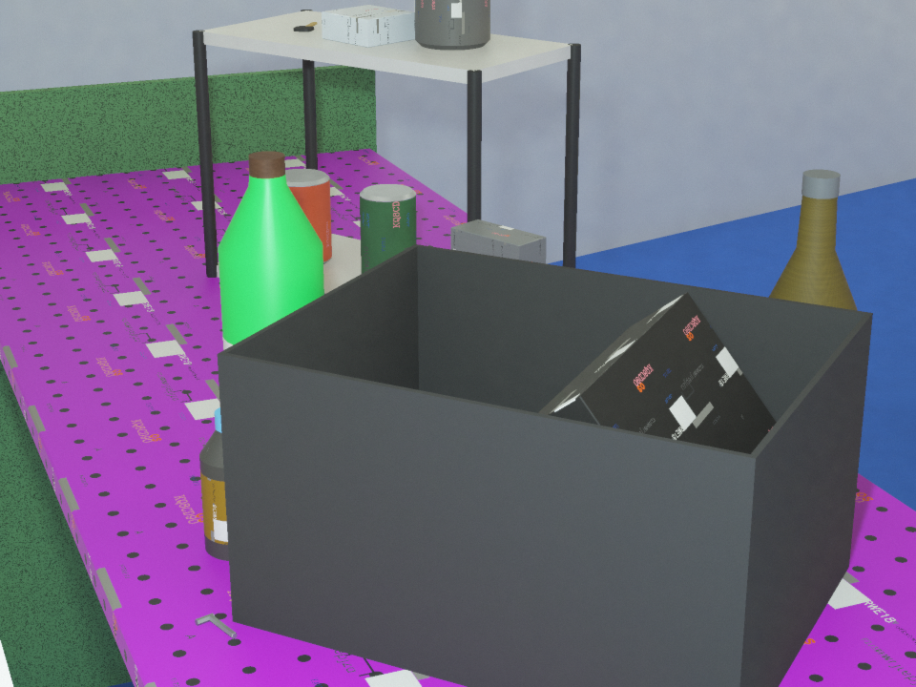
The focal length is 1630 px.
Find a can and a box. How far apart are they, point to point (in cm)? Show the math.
Can: at (385, 222), depth ≈ 188.3 cm
Box: at (368, 26), depth ≈ 182.4 cm
Difference across the image ≈ 21.6 cm
Depth difference = 188.3 − 182.4 = 5.9 cm
Straight-line distance = √(difference across the image² + depth difference²) = √(21.6² + 5.9²) = 22.4 cm
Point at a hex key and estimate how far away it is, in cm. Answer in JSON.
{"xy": [218, 623], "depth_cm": 123.9}
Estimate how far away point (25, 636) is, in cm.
271.6
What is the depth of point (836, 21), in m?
5.492
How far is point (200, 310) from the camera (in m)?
1.921
